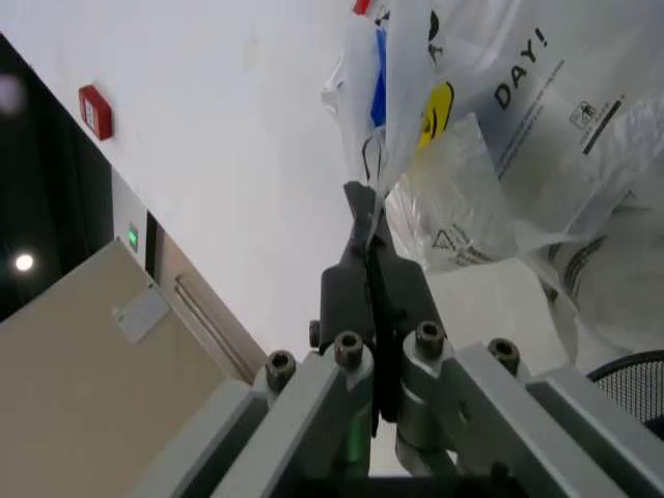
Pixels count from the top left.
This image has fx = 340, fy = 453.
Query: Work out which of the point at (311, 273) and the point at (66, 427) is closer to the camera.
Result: point at (311, 273)
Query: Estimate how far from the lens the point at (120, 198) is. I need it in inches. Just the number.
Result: 156.9
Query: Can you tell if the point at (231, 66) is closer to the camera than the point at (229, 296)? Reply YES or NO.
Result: YES
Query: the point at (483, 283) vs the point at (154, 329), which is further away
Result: point at (154, 329)
